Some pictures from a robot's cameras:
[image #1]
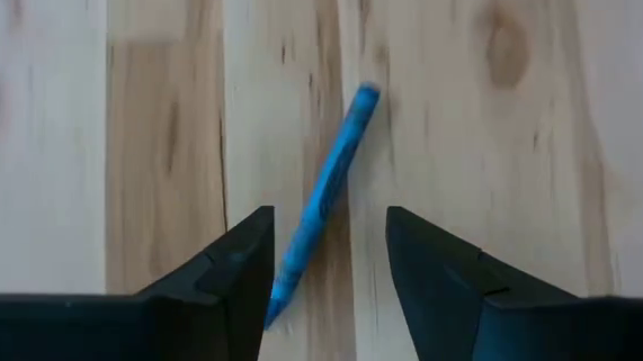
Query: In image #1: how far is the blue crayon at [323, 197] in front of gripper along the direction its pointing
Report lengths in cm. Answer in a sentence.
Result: The blue crayon at [323, 197] is 2.0 cm ahead.
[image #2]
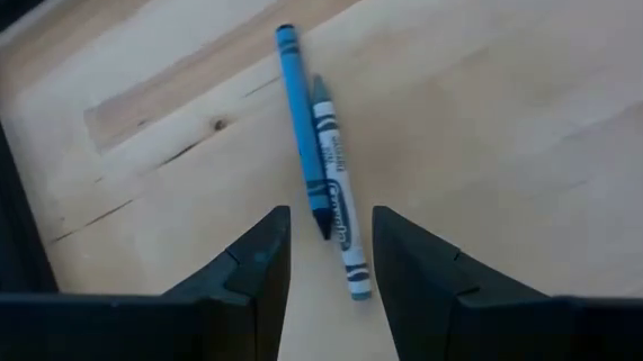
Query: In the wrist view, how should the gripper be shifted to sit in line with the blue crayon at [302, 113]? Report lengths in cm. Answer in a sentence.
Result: Adjust 1.0 cm left and 2.2 cm up.
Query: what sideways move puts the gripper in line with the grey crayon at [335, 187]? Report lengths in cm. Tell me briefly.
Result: Something like 0.3 cm right.
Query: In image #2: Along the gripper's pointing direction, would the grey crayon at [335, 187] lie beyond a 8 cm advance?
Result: No.
